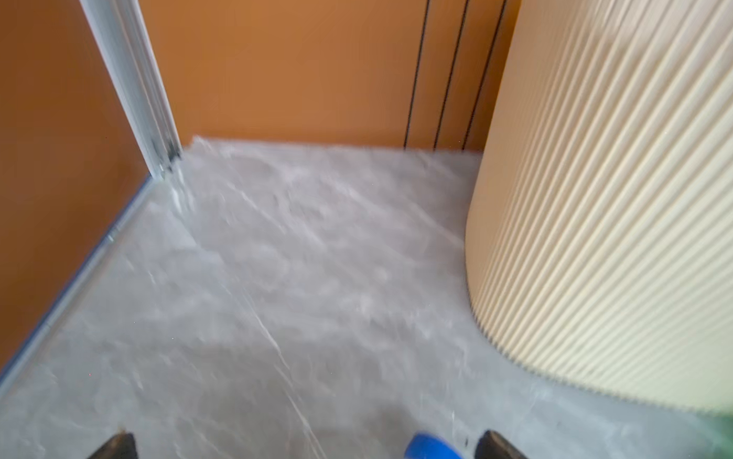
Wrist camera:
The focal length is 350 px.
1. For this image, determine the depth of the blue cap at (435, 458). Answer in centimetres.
Approx. 18.7 cm
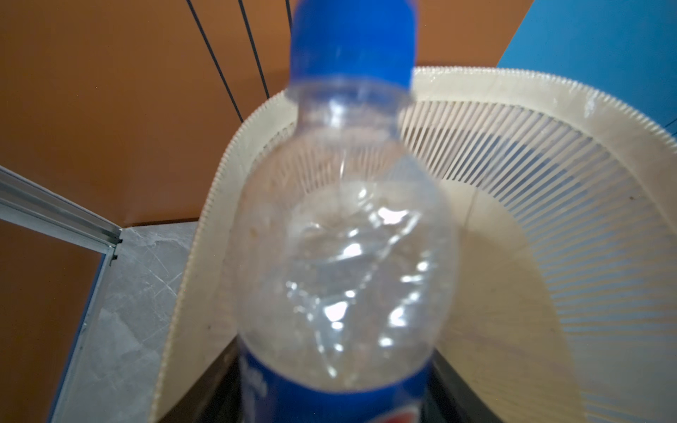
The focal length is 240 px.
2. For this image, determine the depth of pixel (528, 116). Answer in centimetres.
Approx. 16.9 cm
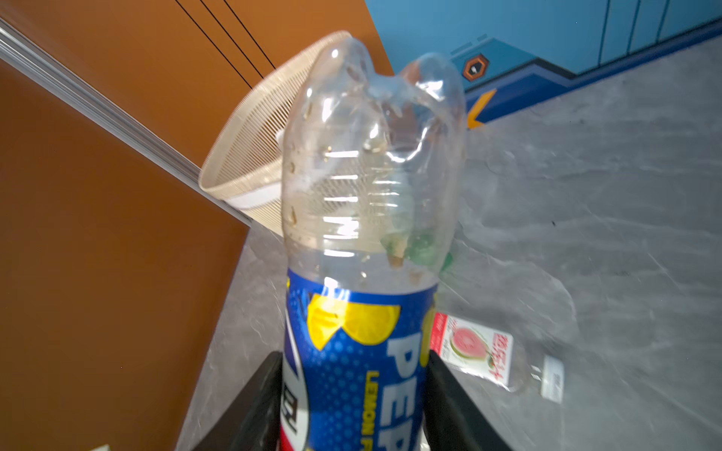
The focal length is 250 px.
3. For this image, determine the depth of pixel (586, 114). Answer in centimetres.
Approx. 43.0 cm
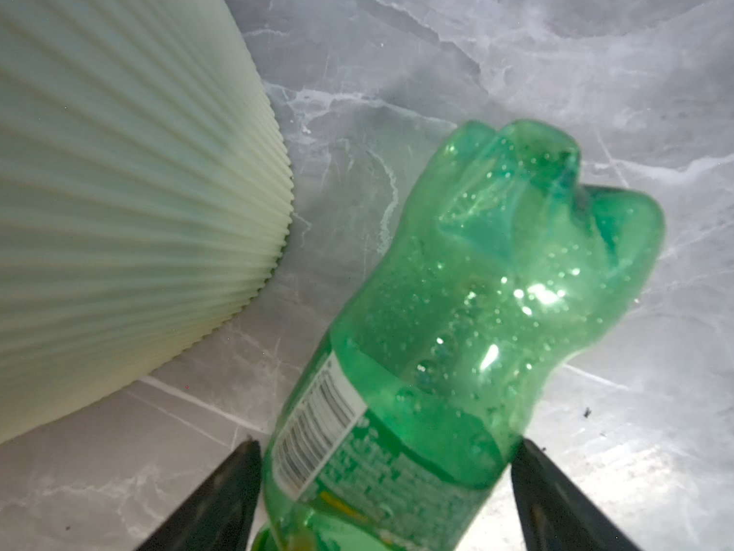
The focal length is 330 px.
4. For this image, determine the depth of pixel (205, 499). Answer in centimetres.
Approx. 7.3 cm
